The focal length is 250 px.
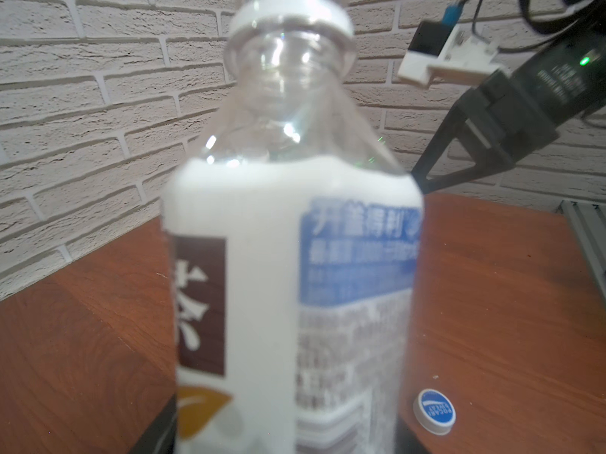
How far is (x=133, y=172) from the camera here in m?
0.504

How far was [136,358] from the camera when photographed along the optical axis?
0.903 feet

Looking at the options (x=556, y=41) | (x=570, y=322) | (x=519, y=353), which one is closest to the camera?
(x=556, y=41)

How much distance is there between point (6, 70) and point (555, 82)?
0.619m

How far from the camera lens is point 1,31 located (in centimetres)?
31.3

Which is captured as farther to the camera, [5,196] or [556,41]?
[5,196]

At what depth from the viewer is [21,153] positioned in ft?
1.158

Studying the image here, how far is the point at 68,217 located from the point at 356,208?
0.573 metres

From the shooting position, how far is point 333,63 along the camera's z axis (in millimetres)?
72

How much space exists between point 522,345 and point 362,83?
55.3 centimetres

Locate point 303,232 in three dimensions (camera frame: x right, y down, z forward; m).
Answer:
(0.000, 0.001, 0.048)

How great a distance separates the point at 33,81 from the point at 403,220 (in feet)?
1.819

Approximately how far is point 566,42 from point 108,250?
620 millimetres

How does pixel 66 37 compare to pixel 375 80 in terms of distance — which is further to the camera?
pixel 375 80

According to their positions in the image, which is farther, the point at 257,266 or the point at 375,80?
the point at 375,80

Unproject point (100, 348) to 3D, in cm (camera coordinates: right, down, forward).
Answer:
(-24.9, 14.0, 28.5)

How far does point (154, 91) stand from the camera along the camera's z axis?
0.506 meters

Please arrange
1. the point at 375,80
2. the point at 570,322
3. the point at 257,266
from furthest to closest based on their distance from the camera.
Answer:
the point at 375,80 → the point at 570,322 → the point at 257,266

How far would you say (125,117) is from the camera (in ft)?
1.539

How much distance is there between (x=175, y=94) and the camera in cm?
54.6

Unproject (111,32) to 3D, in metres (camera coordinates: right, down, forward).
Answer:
(-0.333, -0.317, 0.420)

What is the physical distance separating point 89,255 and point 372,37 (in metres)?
0.701

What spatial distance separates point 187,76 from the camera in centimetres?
56.0
